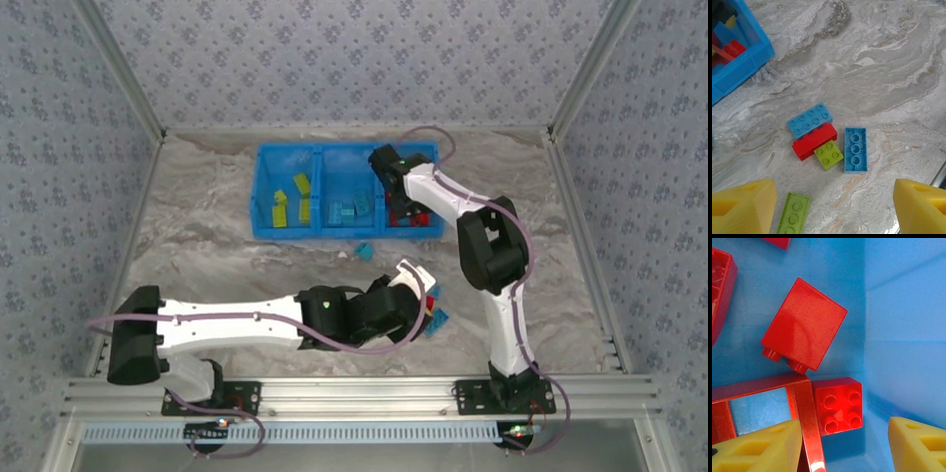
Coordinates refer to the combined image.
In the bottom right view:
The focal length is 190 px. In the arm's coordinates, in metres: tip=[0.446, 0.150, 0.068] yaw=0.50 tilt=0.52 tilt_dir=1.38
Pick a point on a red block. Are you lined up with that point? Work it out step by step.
Red block: pixel (804, 330)
Going straight down, the gripper lands at: (830, 411)
Offset right in the image ≈ -0.016 m
Offset up in the image ≈ 0.048 m
Image right, in the arm's axes = (cos(yaw), sin(yaw)) = (cos(0.50), sin(0.50)) = (0.878, 0.479)
Image up, in the arm's axes = (-sin(yaw), cos(yaw)) = (-0.479, 0.878)
Move = offset right * image right + offset up * image up = -0.016 * (0.878, 0.479) + 0.048 * (-0.479, 0.878) = (-0.037, 0.034) m
Goal = tip + move = (0.446, 0.150) + (-0.037, 0.034) = (0.409, 0.184) m
Distance to move = sqrt((-0.037)^2 + 0.034^2) = 0.050 m
Lined up (within 0.02 m)? 0.050 >= 0.02, so no
